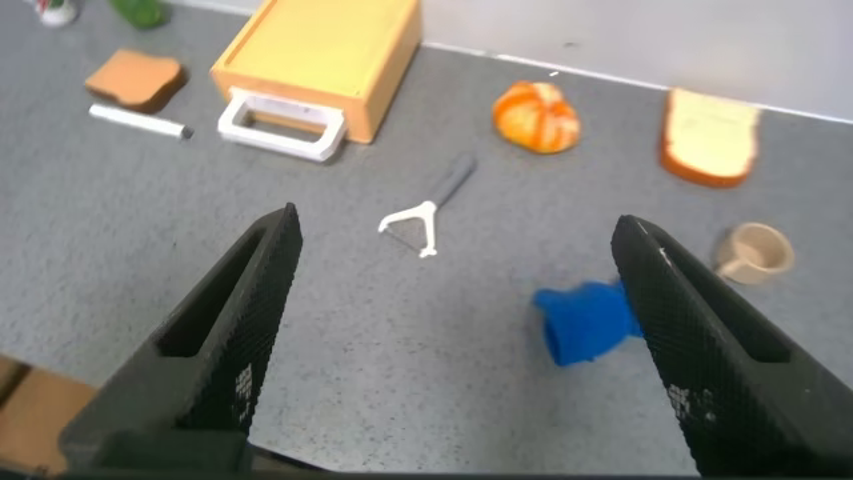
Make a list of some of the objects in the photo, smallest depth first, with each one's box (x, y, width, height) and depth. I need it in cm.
1. beige mug: [717, 223, 77, 61], 44.8 cm
2. orange bread roll: [493, 81, 87, 72], 50.8 cm
3. vegetable peeler: [379, 155, 97, 104], 50.8 cm
4. yellow wooden box: [211, 0, 210, 143], 51.3 cm
5. bread slice: [662, 88, 99, 100], 51.6 cm
6. white marker: [89, 104, 104, 36], 56.2 cm
7. brown sponge: [85, 49, 102, 64], 58.2 cm

